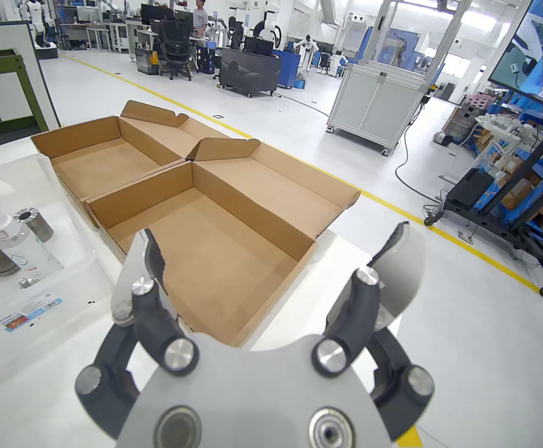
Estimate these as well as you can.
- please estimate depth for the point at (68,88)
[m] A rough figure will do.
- 2.47 m
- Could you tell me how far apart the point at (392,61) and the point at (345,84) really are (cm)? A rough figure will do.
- 52 cm
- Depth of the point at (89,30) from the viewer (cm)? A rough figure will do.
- 405 cm
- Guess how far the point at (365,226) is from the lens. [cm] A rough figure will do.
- 142 cm
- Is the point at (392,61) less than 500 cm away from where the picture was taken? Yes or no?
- yes
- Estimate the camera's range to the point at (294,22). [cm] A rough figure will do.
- 468 cm
